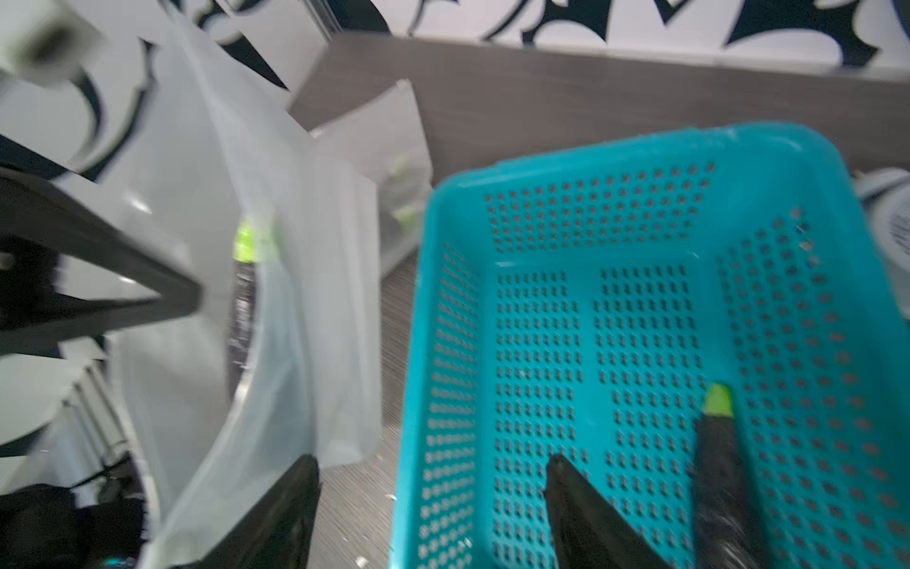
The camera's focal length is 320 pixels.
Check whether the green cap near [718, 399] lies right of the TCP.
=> yes
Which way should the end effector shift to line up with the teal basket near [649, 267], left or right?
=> right
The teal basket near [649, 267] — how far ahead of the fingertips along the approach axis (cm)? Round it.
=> 22 cm
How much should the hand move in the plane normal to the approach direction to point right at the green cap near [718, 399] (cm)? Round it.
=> right 22 cm; down 10 cm
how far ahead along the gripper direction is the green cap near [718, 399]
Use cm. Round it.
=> 12 cm
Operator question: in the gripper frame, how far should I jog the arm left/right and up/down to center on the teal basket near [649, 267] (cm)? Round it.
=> right 20 cm; down 3 cm
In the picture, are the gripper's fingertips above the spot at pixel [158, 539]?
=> yes
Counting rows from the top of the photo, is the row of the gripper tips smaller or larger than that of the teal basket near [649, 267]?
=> larger
